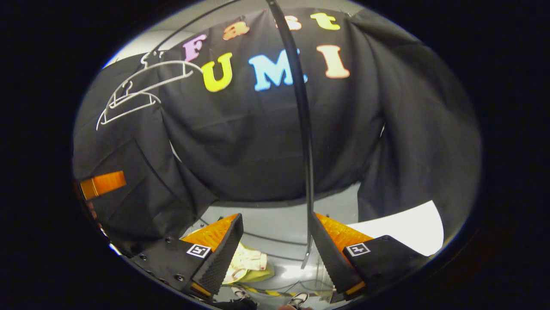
Work out how far the surface at (318, 145) is from the camera's viewpoint.
(A) 151.6cm
(B) 93.7cm
B
Given the surface at (275, 111) and the surface at (240, 192), return the one closer to the camera.
(A) the surface at (240, 192)
(B) the surface at (275, 111)
B
Is the distance from the camera to the surface at (184, 205) smaller than the distance from the camera to the surface at (219, 60)?
(A) No
(B) Yes
A
So how far away from us is the surface at (379, 127) in this picture?
(A) 75.2cm
(B) 128.3cm
A
What distance separates the surface at (211, 72) from the camera?
(A) 110.6cm
(B) 74.1cm
B
